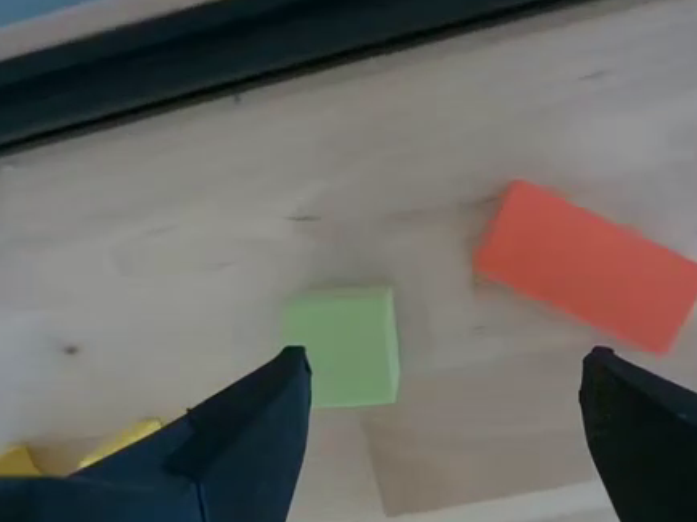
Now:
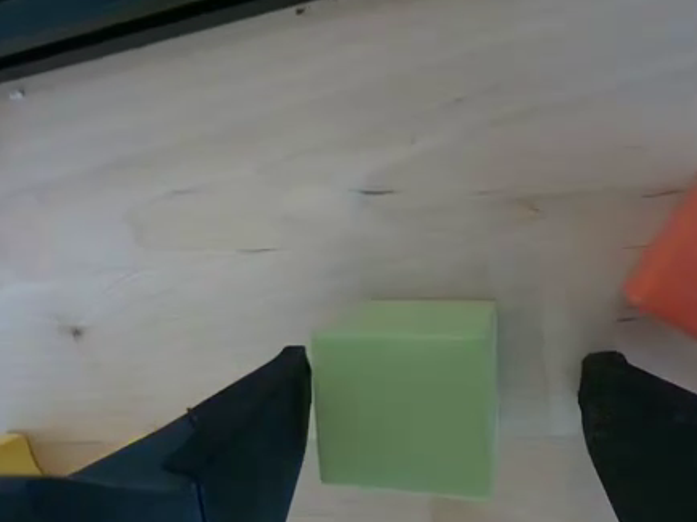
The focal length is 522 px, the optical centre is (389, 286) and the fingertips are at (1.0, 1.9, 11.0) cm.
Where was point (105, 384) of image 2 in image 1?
[97, 390]
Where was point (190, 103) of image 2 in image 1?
[158, 167]
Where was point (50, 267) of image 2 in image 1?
[43, 302]
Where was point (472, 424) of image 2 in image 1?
[383, 356]
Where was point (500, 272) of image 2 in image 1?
[392, 263]
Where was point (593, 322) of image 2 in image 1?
[455, 290]
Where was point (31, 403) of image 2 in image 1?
[30, 416]
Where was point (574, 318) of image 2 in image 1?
[443, 289]
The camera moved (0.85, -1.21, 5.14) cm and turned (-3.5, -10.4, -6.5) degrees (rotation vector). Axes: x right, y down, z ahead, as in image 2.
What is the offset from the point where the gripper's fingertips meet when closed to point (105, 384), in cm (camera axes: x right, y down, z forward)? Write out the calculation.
Same point in image 1: (97, 390)
Lens distortion: small
Without the rotation = (97, 390) rotated by (3.5, 10.4, 6.5) degrees = (206, 325)
Parallax in x = 206 - 105 = 101 px
Pixels from centre = 206 - 389 = -183 px
Depth = (focal length * move right - pixels from centre * move ahead) / parallax = (522 * 0.85 - (-183) * 5.14) / 101 = (443.7 - (-940.62)) / 101 = 1384.32 / 101 = 13.7 cm
Right of the camera = (x - centre x) * depth / focal length = (105 - 389) * 13.7 / 522 = -7.5 cm
Down from the camera = (y - centre y) * depth / focal length = (384 - 286) * 13.7 / 522 = 2.6 cm
From the fingertips = (right, down, depth) - fingertips = (-7.5, 2.6, 13.7) - (1.0, 1.9, 11.0) = (-8.5, 0.7, 2.7) cm
Is that point where the fingertips would close? no
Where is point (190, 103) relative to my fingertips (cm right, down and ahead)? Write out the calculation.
Same point in image 1: (158, 167)
Lens distortion: small
Without the rotation = (158, 167) rotated by (3.5, 10.4, 6.5) degrees = (277, 122)
Parallax in x = 277 - 190 = 87 px
Pixels from centre = 277 - 389 = -112 px
Depth = (focal length * move right - pixels from centre * move ahead) / parallax = (522 * 0.85 - (-112) * 5.14) / 87 = (443.7 - (-575.68)) / 87 = 1019.38 / 87 = 11.7 cm
Right of the camera = (x - centre x) * depth / focal length = (190 - 389) * 11.7 / 522 = -4.5 cm
Down from the camera = (y - centre y) * depth / focal length = (103 - 286) * 11.7 / 522 = -4.1 cm
From the fingertips = (right, down, depth) - fingertips = (-4.5, -4.1, 11.7) - (1.0, 1.9, 11.0) = (-5.5, -6.0, 0.7) cm
Is that point where the fingertips would close? no
